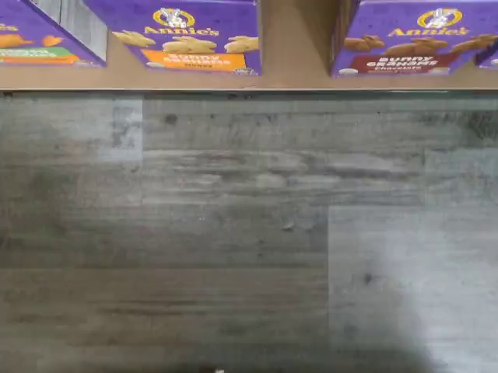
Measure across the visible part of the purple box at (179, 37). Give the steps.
True size ≈ 13.4 cm
Opposite edges: (117, 37), (259, 37)
Size in pixels = 259 - 117 = 142 px
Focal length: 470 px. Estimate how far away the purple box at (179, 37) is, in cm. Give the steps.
Depth = focal length × true size / size in pixels = 470 × 13.4 / 142 = 44.4 cm
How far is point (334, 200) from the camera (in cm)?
61.7
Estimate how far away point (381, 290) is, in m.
0.613
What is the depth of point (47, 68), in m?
0.559
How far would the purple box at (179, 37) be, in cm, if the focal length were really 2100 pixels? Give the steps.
Depth = focal length × true size / size in pixels = 2100 × 13.4 / 142 = 198.2 cm
